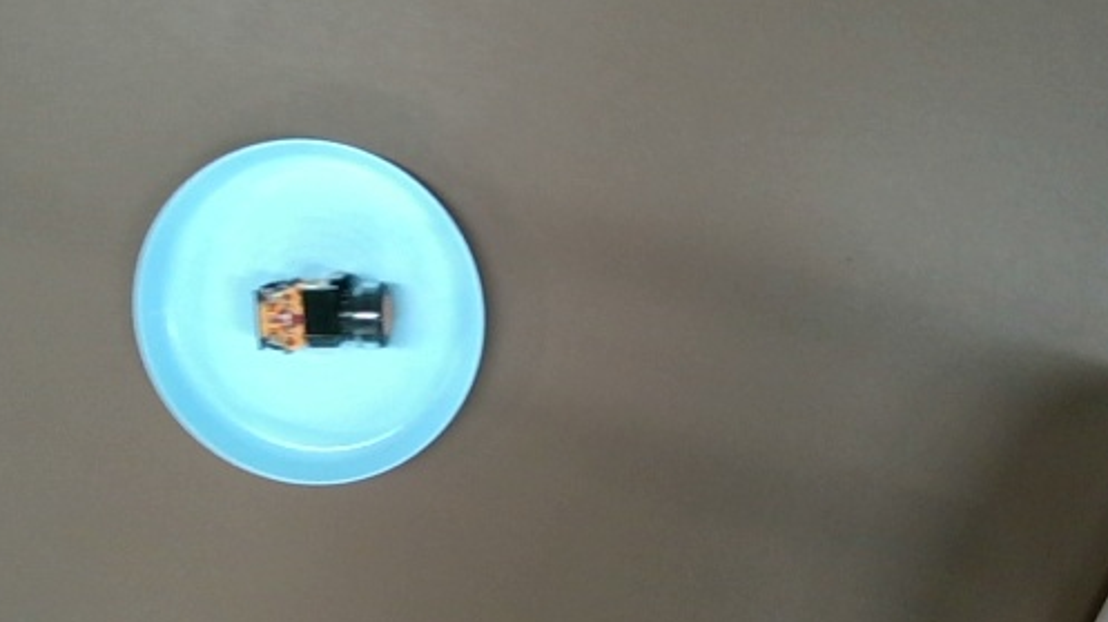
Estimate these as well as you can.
the blue plate, width
=> 0.185 metres
Guess how far the blue plate is from the lens.
=> 0.451 metres
